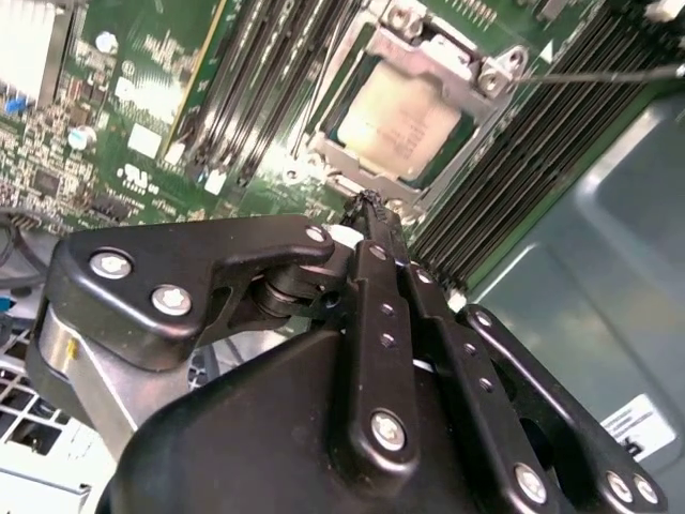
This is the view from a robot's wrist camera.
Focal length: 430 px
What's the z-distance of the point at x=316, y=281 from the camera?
Looks like 12 centimetres.
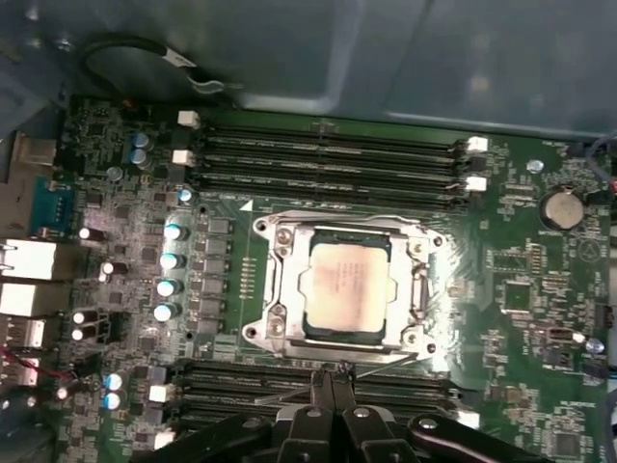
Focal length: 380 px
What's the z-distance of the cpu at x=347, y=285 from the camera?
Looks like 20 centimetres.
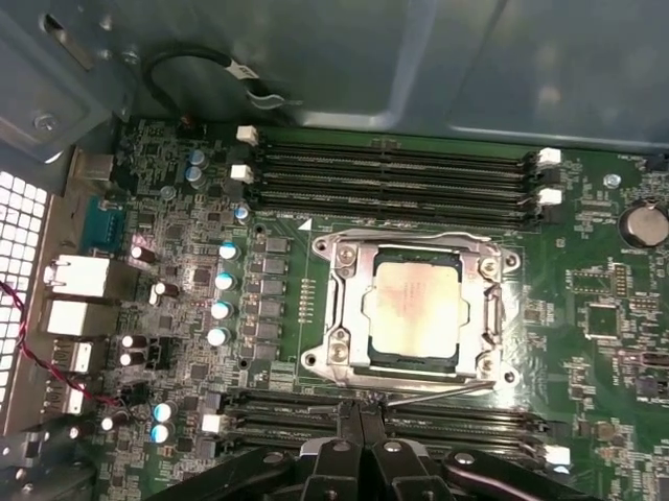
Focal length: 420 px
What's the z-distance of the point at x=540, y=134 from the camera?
Looks like 21 centimetres.
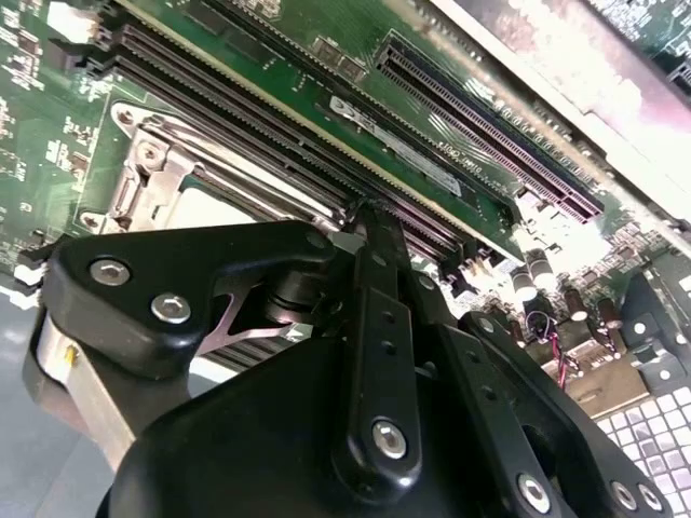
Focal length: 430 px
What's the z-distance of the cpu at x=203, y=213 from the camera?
Looks like 16 centimetres.
